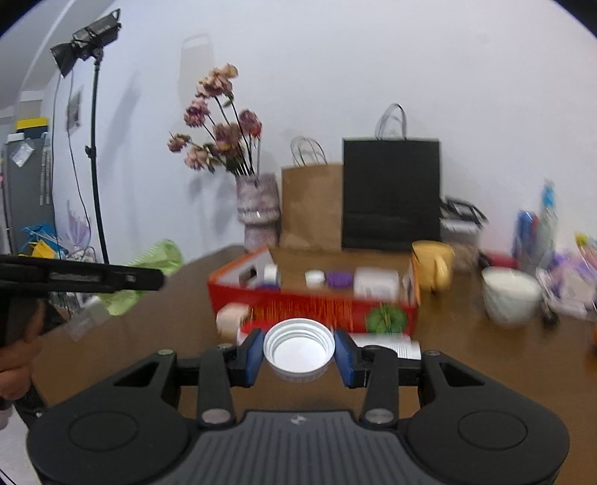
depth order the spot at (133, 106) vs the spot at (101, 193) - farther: The spot at (101, 193).
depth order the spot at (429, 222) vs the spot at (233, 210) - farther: The spot at (233, 210).
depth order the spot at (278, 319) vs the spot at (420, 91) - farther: The spot at (420, 91).
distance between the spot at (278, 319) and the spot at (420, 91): 0.70 m.
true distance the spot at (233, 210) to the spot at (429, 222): 0.68 m.
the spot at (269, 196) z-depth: 0.81 m.
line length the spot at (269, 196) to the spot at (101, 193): 1.29 m.
